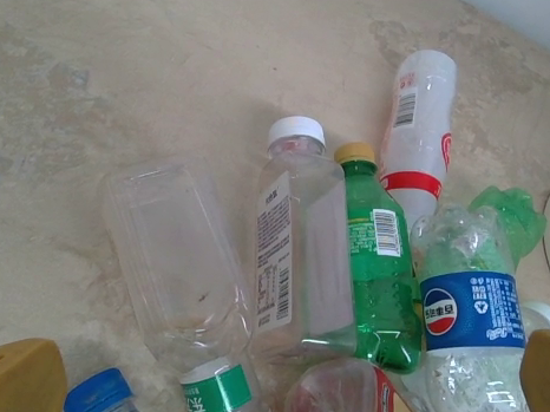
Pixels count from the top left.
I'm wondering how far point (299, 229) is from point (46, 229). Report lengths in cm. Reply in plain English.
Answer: The distance separating point (46, 229) and point (299, 229) is roughly 14.6 cm.
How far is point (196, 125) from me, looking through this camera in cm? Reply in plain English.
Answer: From the lens, point (196, 125) is about 33.9 cm away.
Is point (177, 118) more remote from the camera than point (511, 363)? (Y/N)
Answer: Y
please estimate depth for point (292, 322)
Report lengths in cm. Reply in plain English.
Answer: The camera is separated from point (292, 322) by 24.5 cm.
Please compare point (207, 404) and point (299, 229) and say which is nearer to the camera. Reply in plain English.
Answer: The nearer to the camera, of point (207, 404) and point (299, 229), is point (207, 404).
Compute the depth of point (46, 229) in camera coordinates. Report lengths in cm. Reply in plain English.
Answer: The z-distance from the camera to point (46, 229) is 26.8 cm.
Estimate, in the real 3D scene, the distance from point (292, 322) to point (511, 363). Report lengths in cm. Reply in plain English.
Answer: The vector from point (292, 322) to point (511, 363) has a length of 12.6 cm.
